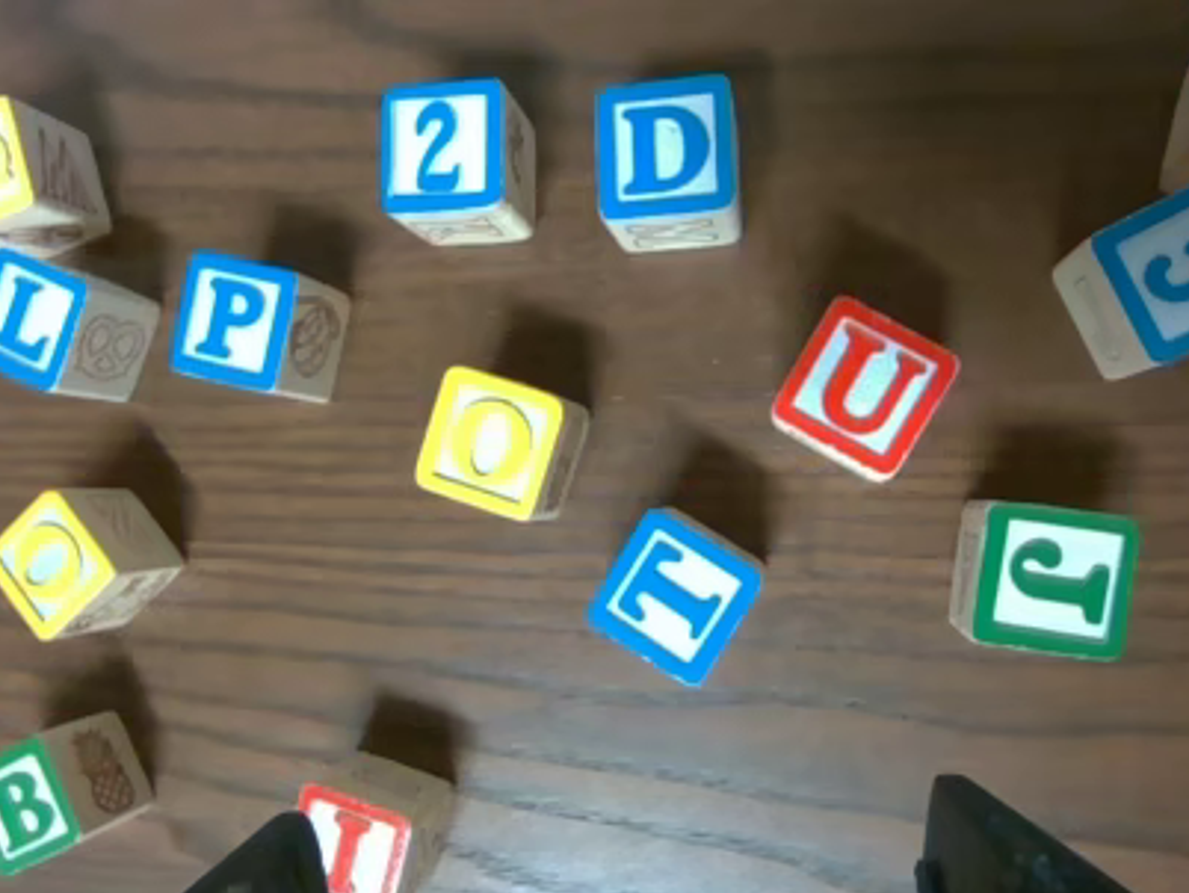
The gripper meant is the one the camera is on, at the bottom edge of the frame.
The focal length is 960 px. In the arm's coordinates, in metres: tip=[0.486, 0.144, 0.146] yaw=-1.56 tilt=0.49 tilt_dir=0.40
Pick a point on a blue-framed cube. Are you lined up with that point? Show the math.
Blue-framed cube: at (681, 586)
Going straight down, the gripper lands at: (717, 680)
Offset right in the picture ≈ -0.005 m
Offset up in the picture ≈ 0.025 m
Picture right, in the arm's axes = (cos(yaw), sin(yaw)) = (cos(-1.56), sin(-1.56)) = (0.011, -1.000)
Picture up, in the arm's axes = (-sin(yaw), cos(yaw)) = (1.000, 0.011)
Move = offset right × picture right + offset up × picture up = -0.005 × (0.011, -1.000) + 0.025 × (1.000, 0.011) = (0.025, 0.005) m
New position = tip + move = (0.486, 0.144) + (0.025, 0.005) = (0.511, 0.149) m
Length of the move = √(0.025² + 0.005²) = 0.025 m
Lined up (within 0.02 m)? 0.025 ≥ 0.02, so no
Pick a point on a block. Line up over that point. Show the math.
Block: at (874, 374)
Going straight down, the gripper lands at: (717, 680)
Offset right in the picture ≈ 0.036 m
Offset up in the picture ≈ 0.072 m
Picture right, in the arm's axes = (cos(yaw), sin(yaw)) = (cos(-1.56), sin(-1.56)) = (0.011, -1.000)
Picture up, in the arm's axes = (-sin(yaw), cos(yaw)) = (1.000, 0.011)
Move = offset right × picture right + offset up × picture up = 0.036 × (0.011, -1.000) + 0.072 × (1.000, 0.011) = (0.072, -0.035) m
New position = tip + move = (0.486, 0.144) + (0.072, -0.035) = (0.558, 0.109) m
Length of the move = √(0.072² + (-0.035)²) = 0.080 m
Lined up before moving (within 0.02 m)? 0.080 ≥ 0.02, so no
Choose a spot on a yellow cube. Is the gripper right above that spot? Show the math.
Yellow cube: at (504, 442)
Going straight down, the gripper lands at: (717, 680)
Offset right in the picture ≈ -0.046 m
Offset up in the picture ≈ 0.058 m
Picture right, in the arm's axes = (cos(yaw), sin(yaw)) = (cos(-1.56), sin(-1.56)) = (0.011, -1.000)
Picture up, in the arm's axes = (-sin(yaw), cos(yaw)) = (1.000, 0.011)
Move = offset right × picture right + offset up × picture up = -0.046 × (0.011, -1.000) + 0.058 × (1.000, 0.011) = (0.057, 0.047) m
New position = tip + move = (0.486, 0.144) + (0.057, 0.047) = (0.543, 0.191) m
Length of the move = √(0.057² + 0.047²) = 0.074 m
Lined up (within 0.02 m)? 0.074 ≥ 0.02, so no
